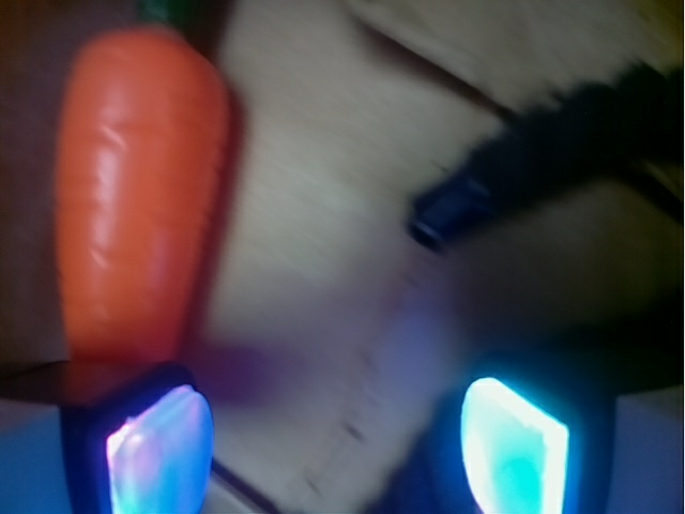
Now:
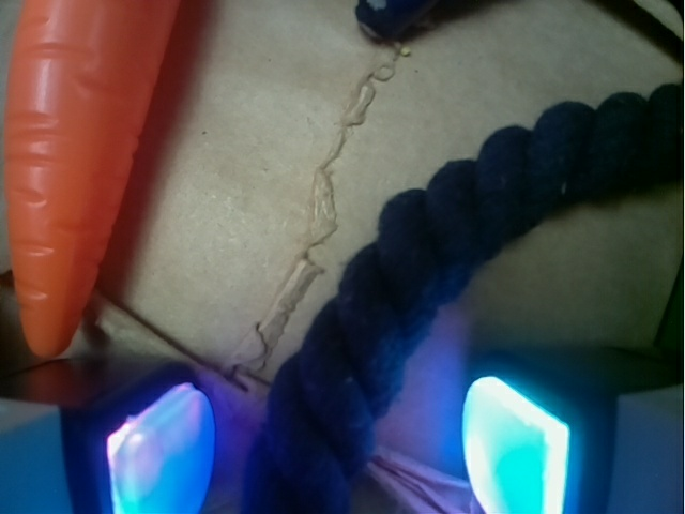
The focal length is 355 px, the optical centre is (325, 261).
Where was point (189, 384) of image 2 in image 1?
on the gripper
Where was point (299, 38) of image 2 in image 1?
[348, 228]
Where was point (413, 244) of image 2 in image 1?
moved
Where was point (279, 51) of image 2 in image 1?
[330, 242]
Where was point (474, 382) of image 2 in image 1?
on the gripper
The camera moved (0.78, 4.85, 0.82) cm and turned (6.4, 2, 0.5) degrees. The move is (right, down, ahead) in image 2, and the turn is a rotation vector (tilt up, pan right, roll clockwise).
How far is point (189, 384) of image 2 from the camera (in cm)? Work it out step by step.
Same point in image 1: it moves with the camera, so can't triangulate
Depth ≈ 6.5 cm
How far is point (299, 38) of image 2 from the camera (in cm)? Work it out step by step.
Same point in image 1: (348, 228)
Lens distortion: too large to triangulate
Depth ≈ 7.2 cm
